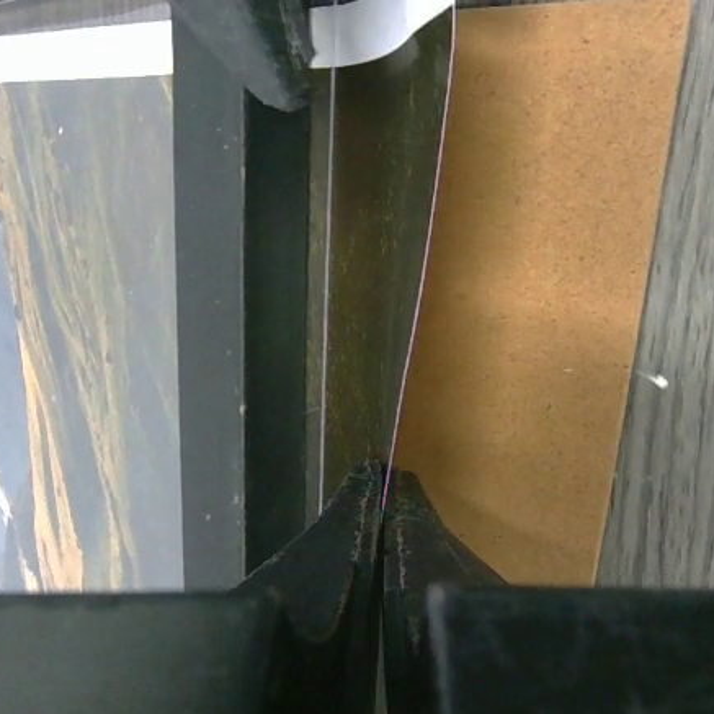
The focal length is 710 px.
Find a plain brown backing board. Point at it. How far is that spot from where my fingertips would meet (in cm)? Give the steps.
Where the fingertips would meet: at (381, 481), depth ≈ 14.9 cm
Plain brown backing board: at (535, 278), depth ≈ 13.5 cm
Ahead = object depth − fingertip depth = 13.5 − 14.9 = -1.4 cm
Right of the fingertips ≈ 2.9 cm
Down from the fingertips ≈ -4.0 cm
Distance = √(ahead² + right² + down²) = √((-1.4)² + 2.9² + (-4.0)²) = 5.1 cm
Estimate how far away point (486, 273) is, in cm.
13.9
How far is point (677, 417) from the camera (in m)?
0.130
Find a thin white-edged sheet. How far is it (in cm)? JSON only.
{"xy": [379, 245], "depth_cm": 14.8}
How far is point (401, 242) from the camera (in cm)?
14.6
